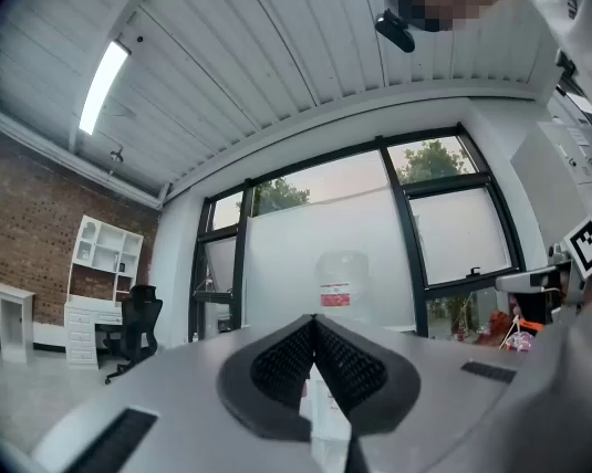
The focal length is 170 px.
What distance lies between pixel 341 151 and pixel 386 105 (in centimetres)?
65.1

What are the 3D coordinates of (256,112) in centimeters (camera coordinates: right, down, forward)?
(-43.9, -130.0, 149.5)

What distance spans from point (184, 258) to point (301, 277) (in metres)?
1.68

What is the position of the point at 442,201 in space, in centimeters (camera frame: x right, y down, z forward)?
(118.2, -28.6, 105.2)

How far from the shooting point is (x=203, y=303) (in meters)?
2.14

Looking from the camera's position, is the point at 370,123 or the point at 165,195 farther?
the point at 165,195

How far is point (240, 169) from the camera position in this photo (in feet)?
6.52

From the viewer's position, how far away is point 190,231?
2.23 metres

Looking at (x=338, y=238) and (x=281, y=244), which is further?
(x=281, y=244)

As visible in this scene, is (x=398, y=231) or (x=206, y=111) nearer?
(x=398, y=231)

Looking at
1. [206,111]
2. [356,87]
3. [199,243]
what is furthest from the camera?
[199,243]

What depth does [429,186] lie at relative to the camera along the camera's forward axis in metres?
1.09

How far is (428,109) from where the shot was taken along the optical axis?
1.05 metres

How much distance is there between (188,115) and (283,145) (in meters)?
1.13

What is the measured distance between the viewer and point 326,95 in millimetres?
1315

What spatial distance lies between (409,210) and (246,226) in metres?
1.70

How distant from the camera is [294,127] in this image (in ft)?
4.89

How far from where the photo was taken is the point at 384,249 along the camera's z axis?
1.21 m

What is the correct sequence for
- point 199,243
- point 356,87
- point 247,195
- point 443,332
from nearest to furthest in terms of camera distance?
point 443,332 < point 356,87 < point 247,195 < point 199,243

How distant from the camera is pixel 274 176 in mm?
1991

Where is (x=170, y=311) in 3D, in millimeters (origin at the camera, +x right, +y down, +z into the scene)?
(-1591, 936, 1768)

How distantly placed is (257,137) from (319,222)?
119.1 cm

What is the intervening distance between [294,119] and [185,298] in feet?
8.32
